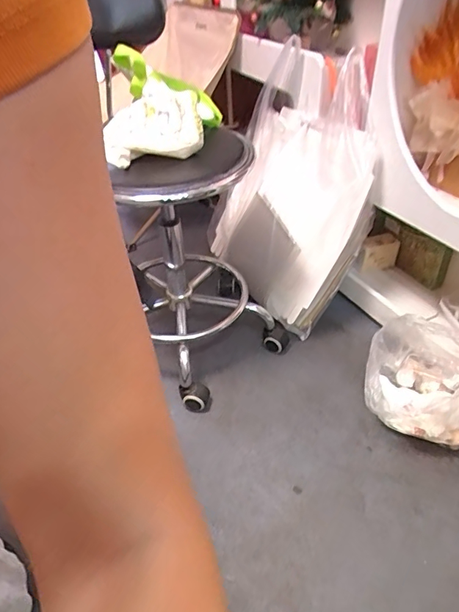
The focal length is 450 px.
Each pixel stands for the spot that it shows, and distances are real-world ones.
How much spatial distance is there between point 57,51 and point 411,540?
0.911 metres

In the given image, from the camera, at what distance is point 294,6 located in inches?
51.29

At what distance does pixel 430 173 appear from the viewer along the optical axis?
981mm

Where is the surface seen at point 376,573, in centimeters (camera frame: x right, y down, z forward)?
(24.9, 45.3, 76.1)

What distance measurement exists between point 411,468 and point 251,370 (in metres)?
0.422

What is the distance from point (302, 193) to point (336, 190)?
0.508 ft

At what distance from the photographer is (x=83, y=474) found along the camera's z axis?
14.5cm

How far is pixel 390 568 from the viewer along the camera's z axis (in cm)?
76.7

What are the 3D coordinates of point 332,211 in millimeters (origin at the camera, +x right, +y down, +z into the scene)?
(251, -231, 1092)

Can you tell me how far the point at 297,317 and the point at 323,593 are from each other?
2.003 feet

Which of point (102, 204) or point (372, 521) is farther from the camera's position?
point (372, 521)

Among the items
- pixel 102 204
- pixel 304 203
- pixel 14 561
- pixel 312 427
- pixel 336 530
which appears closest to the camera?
pixel 102 204

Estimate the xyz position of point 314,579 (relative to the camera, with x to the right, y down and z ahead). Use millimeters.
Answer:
(143, 459, 756)

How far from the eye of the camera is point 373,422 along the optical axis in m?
0.970

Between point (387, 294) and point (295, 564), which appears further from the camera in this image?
point (387, 294)

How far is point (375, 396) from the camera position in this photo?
88.5 centimetres

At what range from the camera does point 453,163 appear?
0.897 m

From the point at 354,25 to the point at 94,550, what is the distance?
1359mm

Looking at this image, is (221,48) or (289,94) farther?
(221,48)

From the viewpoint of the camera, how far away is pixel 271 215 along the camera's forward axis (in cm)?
113.4

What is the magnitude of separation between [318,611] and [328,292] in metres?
0.684

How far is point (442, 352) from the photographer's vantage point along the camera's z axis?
1003 mm

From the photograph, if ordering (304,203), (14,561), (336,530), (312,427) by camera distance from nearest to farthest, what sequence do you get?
(14,561), (336,530), (312,427), (304,203)
